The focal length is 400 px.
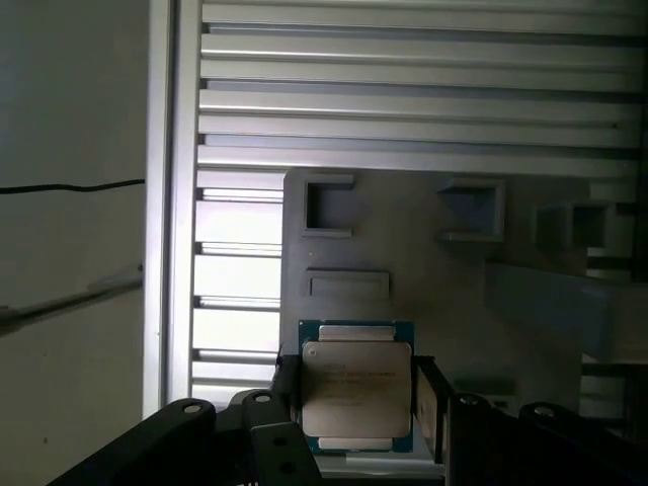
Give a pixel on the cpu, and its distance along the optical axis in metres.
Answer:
[356, 389], 0.154 metres

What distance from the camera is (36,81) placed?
3.638ft

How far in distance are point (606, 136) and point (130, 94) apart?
1.161 meters

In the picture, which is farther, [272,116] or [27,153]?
[27,153]

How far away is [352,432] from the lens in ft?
0.510

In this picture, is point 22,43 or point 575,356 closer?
point 575,356

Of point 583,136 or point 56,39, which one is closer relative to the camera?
point 583,136

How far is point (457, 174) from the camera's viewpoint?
286 mm

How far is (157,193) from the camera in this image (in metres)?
0.290

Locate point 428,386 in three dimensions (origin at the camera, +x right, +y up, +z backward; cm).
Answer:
(3.5, -4.7, -13.4)

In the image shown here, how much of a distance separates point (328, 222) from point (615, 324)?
179 millimetres

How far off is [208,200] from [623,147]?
30.2 cm

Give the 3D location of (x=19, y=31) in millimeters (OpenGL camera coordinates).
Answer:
(-850, 602, -1105)

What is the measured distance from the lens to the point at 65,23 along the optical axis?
110.2 centimetres

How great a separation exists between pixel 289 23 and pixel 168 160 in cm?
13.2

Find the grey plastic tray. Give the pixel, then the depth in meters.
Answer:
(405, 233), 0.283 meters

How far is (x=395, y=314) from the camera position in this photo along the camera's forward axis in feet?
0.936

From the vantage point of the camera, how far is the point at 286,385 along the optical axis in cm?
13.3

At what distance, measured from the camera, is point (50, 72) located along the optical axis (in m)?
1.107
